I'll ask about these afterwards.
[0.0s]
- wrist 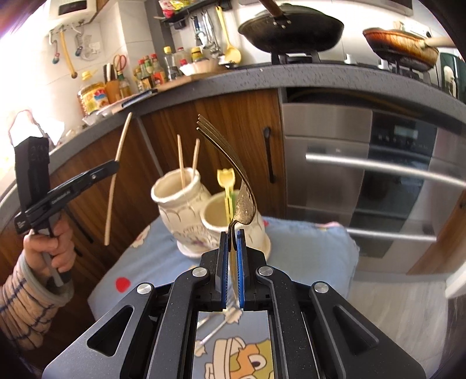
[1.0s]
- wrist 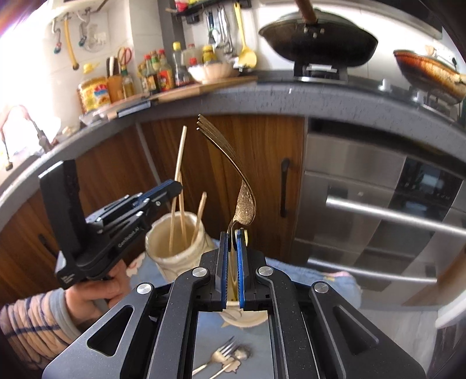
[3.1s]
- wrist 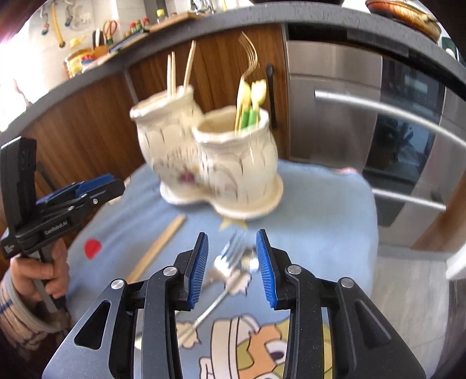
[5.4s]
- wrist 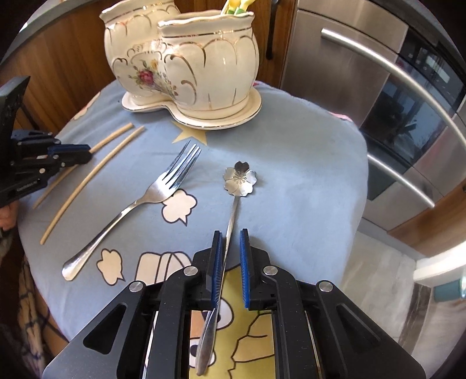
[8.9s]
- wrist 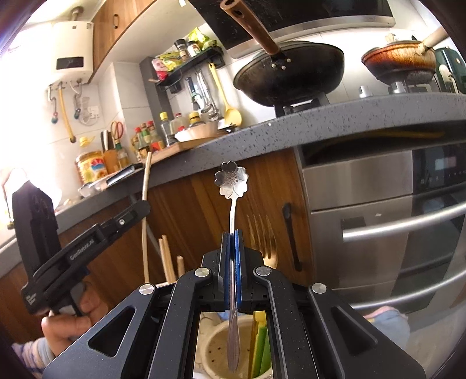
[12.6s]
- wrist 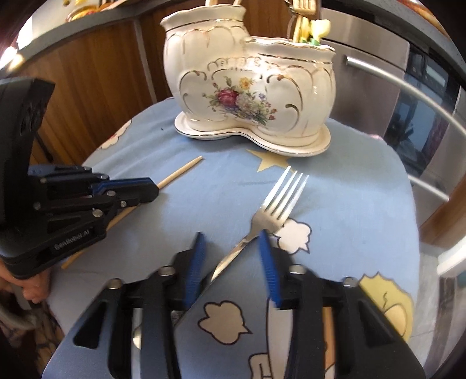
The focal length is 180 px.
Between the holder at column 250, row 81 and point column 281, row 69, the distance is 2.9cm.
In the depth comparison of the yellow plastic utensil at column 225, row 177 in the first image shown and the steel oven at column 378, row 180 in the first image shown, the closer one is the yellow plastic utensil.
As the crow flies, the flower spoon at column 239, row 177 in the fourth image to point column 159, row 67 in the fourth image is 12.0cm.
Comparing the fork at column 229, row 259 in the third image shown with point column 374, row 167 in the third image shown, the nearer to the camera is the fork at column 229, row 259 in the third image shown.
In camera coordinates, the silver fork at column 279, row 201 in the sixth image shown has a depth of 14.5cm.
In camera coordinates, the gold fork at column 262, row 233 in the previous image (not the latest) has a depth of 34.3cm.
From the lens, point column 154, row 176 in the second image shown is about 58.5cm away.
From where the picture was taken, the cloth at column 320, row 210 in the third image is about 21.2cm away.
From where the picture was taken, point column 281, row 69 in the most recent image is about 10.5cm away.
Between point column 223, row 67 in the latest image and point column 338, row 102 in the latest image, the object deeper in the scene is point column 338, row 102 in the latest image.
